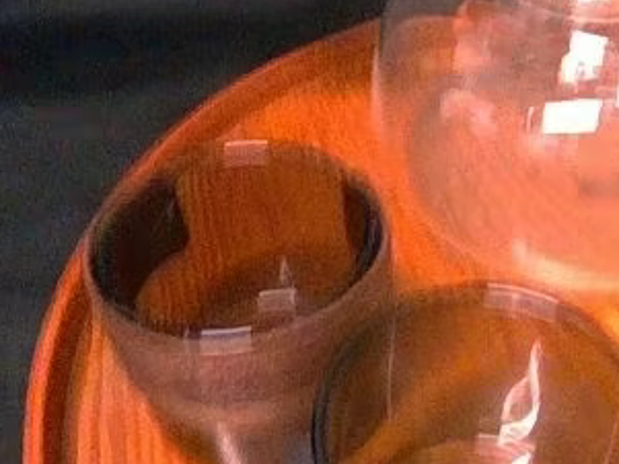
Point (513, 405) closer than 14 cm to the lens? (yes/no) no
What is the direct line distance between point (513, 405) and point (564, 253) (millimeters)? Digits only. 52
